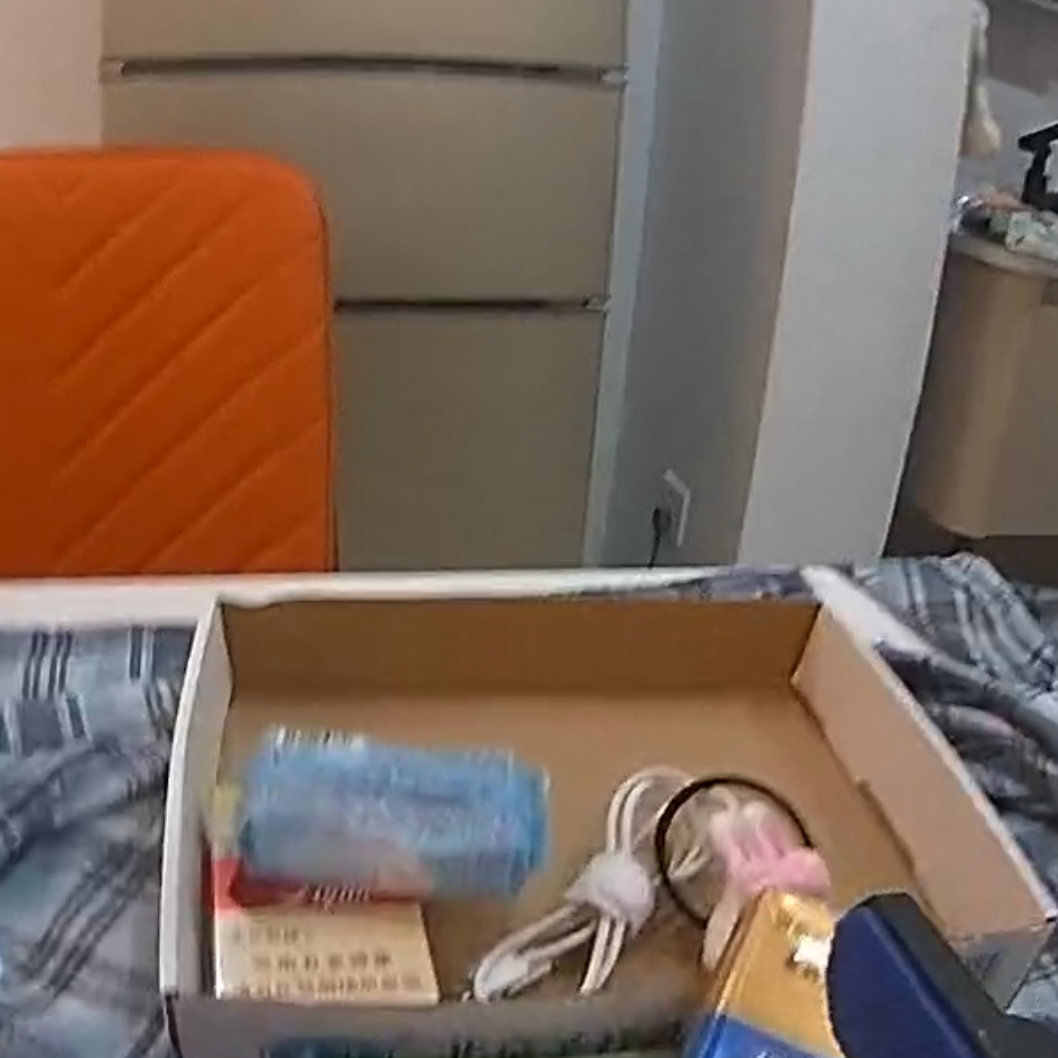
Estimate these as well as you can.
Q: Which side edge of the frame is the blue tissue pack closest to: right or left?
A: left
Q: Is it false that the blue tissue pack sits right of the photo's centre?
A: yes
